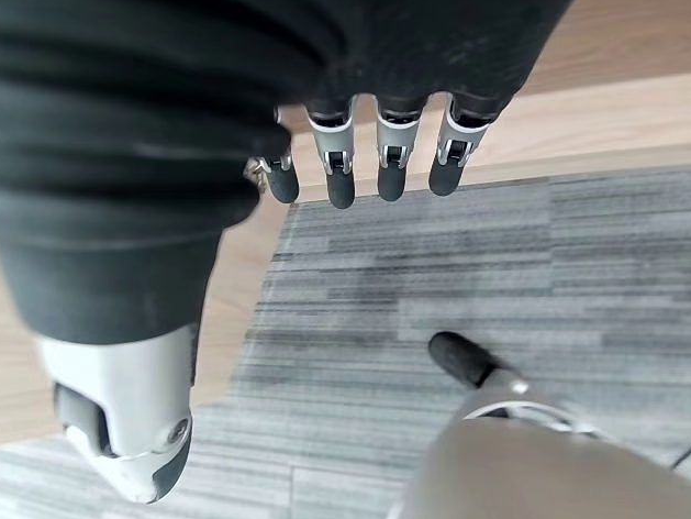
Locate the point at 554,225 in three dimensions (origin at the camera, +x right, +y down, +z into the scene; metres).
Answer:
(0.351, -0.056, 0.618)

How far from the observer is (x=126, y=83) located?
0.04 meters

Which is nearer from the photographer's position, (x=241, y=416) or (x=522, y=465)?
(x=522, y=465)

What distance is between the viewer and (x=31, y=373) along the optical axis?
0.33 meters

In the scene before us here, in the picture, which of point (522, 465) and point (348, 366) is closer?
point (522, 465)

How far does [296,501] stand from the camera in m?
0.62

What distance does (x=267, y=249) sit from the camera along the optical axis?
0.68 metres

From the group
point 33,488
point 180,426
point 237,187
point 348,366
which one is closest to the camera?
point 237,187

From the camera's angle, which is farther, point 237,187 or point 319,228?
point 319,228

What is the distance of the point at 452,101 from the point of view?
0.11 metres

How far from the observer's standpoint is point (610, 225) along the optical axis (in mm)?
596

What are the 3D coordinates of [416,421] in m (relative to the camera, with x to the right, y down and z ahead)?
(0.121, 0.279, 0.598)

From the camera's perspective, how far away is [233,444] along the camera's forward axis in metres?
0.67

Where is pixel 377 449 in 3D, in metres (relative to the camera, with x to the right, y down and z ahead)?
(0.055, 0.332, 0.603)

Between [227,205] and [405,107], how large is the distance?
7.3cm

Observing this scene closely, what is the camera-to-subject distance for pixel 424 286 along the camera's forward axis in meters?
0.65

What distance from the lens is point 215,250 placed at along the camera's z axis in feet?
0.24

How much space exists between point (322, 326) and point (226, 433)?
0.960 ft

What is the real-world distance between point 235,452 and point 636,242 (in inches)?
31.26

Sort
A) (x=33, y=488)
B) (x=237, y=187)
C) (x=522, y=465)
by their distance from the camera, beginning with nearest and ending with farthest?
1. (x=237, y=187)
2. (x=522, y=465)
3. (x=33, y=488)

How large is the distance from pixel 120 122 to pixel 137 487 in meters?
0.10

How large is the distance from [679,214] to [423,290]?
406 mm

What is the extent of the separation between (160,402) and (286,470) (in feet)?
2.18
